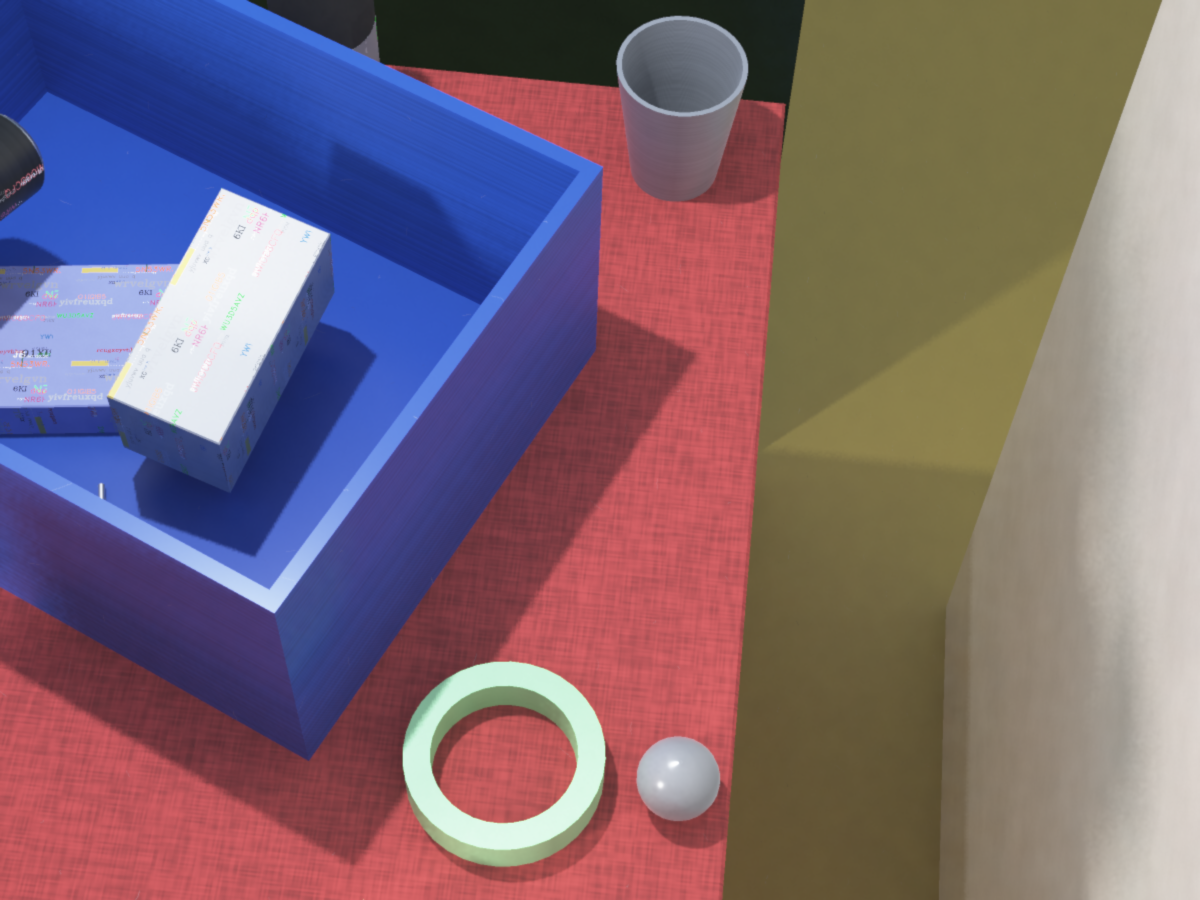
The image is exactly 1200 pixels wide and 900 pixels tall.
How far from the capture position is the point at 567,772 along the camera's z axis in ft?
3.668

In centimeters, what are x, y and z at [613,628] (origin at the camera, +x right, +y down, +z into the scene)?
(0.7, 9.7, 116.2)

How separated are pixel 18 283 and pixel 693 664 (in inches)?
17.53

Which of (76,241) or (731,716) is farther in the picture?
(76,241)

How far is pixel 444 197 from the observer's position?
119.6 centimetres

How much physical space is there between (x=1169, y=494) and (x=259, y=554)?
0.488 meters

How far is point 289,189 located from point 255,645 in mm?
359

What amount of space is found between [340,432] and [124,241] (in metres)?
0.191

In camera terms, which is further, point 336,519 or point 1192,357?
point 1192,357

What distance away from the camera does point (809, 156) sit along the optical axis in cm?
219.7

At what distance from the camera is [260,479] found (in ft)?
3.942

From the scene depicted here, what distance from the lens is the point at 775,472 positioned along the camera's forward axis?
2.000 metres

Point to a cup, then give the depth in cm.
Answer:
(679, 82), 130.4 cm

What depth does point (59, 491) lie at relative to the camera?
100.2 cm

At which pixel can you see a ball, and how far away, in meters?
(678, 778), 1.074 meters

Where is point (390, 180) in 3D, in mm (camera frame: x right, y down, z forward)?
(-118, -152, 1212)

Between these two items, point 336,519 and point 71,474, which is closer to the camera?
point 336,519

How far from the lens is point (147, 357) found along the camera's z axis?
1.115 m

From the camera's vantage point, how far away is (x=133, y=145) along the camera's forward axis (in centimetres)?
132.3
